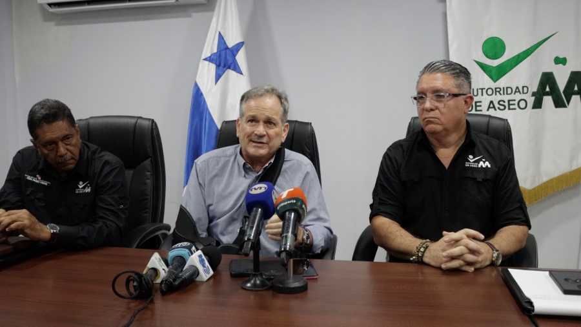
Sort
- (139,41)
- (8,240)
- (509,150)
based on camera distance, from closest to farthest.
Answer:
(8,240), (509,150), (139,41)

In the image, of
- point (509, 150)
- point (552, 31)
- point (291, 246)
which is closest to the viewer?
point (291, 246)

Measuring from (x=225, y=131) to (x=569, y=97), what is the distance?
2.10 m

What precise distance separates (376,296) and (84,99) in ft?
10.3

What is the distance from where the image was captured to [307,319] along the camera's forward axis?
1.24 meters

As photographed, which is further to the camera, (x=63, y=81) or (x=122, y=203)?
(x=63, y=81)

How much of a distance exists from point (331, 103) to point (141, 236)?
66.0 inches

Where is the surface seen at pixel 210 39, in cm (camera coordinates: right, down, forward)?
(-53, -83, 332)

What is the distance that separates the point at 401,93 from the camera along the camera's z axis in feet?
10.9

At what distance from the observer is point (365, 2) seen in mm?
3307

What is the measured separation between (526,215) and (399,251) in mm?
584

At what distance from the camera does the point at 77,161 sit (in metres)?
2.31

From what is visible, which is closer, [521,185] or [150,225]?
[150,225]

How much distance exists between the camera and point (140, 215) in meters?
2.58

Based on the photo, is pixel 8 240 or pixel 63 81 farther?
pixel 63 81

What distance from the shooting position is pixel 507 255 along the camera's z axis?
1.91 metres

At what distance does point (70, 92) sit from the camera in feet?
12.6

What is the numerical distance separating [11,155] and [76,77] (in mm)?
806

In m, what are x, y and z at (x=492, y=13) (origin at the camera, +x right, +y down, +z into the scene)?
(1.24, -0.92, 3.06)

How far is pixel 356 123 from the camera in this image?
339 cm

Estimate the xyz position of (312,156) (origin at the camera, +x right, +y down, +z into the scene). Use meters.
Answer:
(0.11, -0.03, 2.43)

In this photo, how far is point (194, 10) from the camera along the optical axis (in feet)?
11.6

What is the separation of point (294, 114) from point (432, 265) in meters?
1.97
